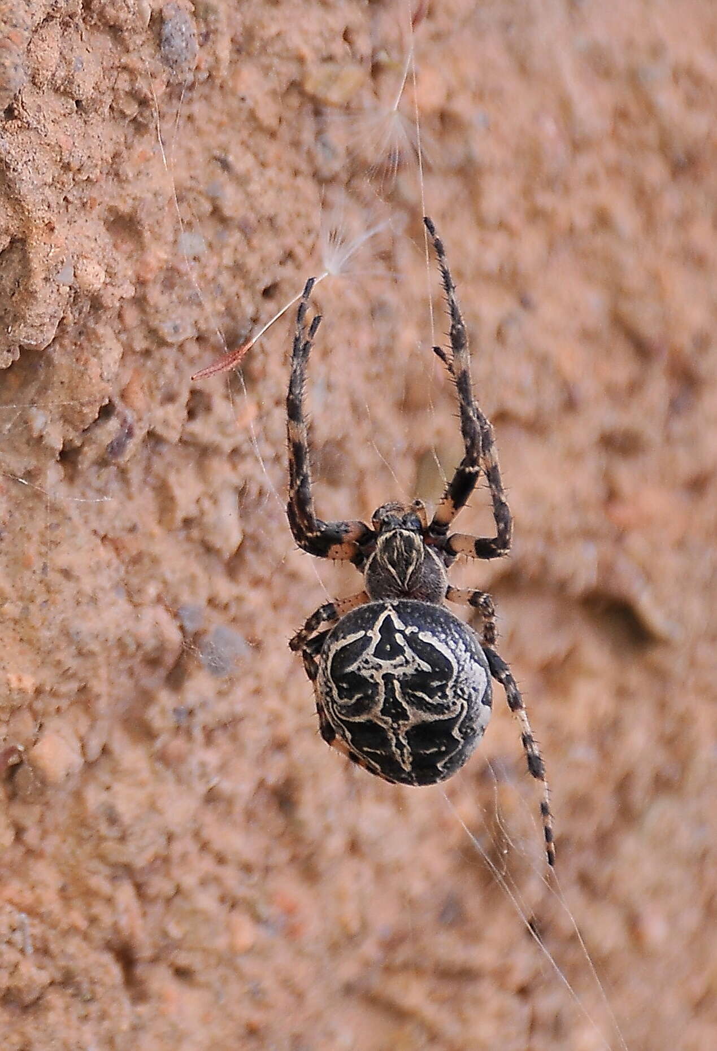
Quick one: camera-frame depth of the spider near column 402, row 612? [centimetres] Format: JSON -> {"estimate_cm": 8}
